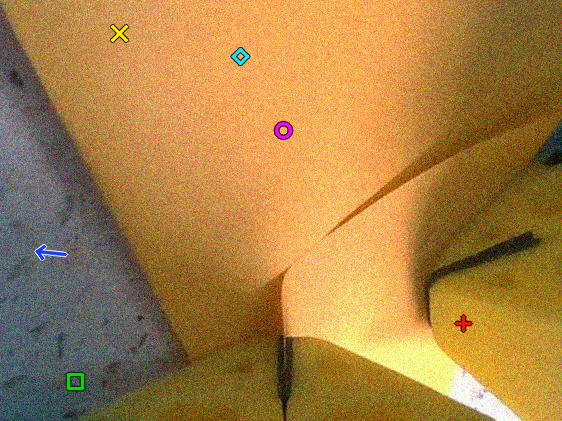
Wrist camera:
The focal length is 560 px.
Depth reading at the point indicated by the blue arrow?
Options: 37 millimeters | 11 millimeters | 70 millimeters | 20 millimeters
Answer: 70 millimeters
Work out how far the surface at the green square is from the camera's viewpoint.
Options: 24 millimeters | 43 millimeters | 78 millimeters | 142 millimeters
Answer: 78 millimeters
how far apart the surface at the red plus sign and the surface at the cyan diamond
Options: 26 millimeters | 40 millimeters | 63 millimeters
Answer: 63 millimeters
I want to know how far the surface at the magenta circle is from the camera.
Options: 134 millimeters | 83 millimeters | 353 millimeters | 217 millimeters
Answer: 83 millimeters
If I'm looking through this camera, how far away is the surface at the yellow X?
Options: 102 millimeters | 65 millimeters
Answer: 65 millimeters
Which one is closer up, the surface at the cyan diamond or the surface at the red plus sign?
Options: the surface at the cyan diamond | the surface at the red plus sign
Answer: the surface at the cyan diamond
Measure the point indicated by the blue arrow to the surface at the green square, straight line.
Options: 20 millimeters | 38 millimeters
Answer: 20 millimeters
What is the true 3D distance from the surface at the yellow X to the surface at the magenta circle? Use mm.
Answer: 28 millimeters
